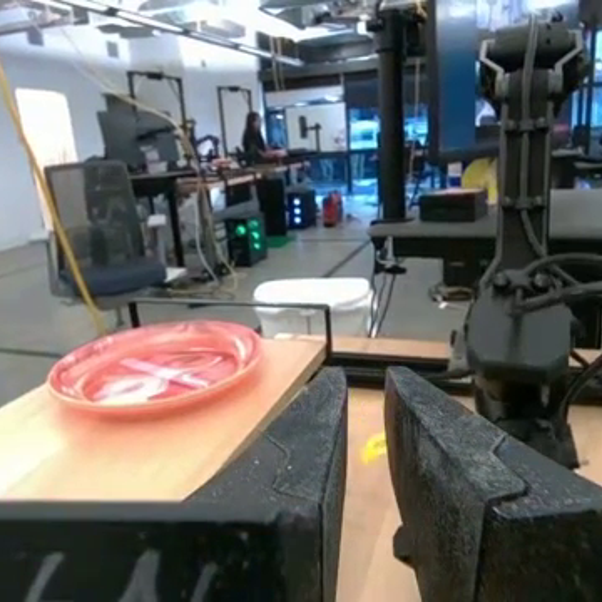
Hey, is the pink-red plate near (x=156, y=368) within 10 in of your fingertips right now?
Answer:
No
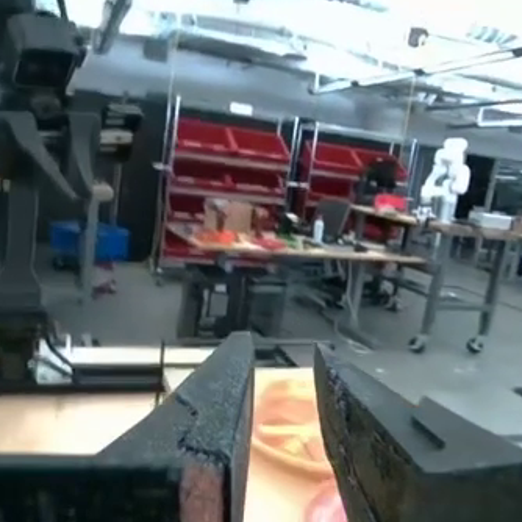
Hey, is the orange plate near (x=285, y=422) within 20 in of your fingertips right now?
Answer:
Yes
